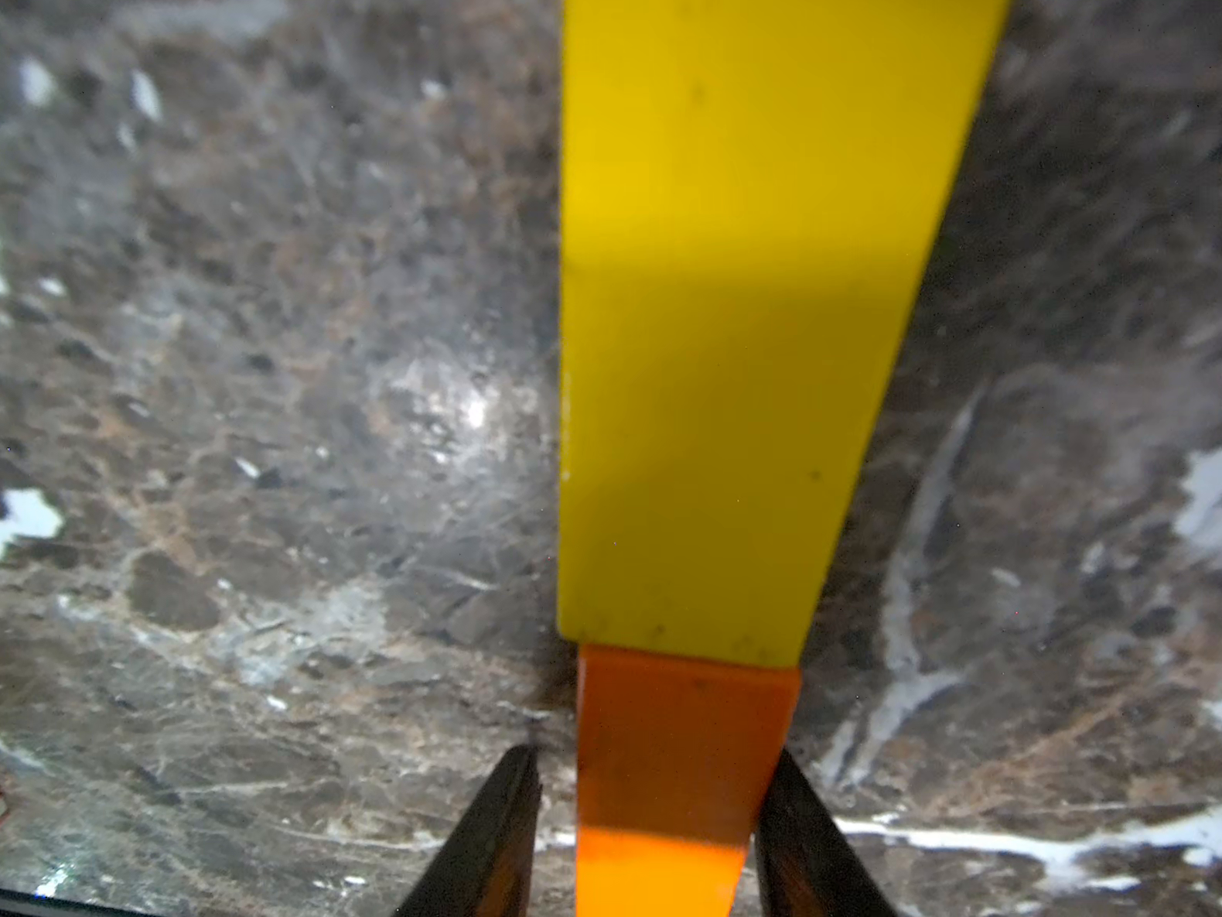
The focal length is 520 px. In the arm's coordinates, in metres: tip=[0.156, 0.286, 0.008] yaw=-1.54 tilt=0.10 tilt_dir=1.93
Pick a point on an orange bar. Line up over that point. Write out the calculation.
Orange bar: at (682, 725)
Where the gripper would land: (645, 761)
Error right in the image ≈ 0.006 m
Error up in the image ≈ 0.028 m
Image right, in the arm's axes = (cos(yaw), sin(yaw)) = (cos(-1.54), sin(-1.54)) = (0.031, -1.000)
Image up, in the arm's axes = (-sin(yaw), cos(yaw)) = (1.000, 0.031)
Move = error right · image right + error up · image up = 0.006 · (0.031, -1.000) + 0.028 · (1.000, 0.031) = (0.028, -0.005) m
Target = tip + move = (0.156, 0.286) + (0.028, -0.005) = (0.184, 0.281) m
Length of the move = √(0.028² + (-0.005)²) = 0.028 m
Lined up to begin with (within 0.02 m)? 0.028 ≥ 0.02, so no
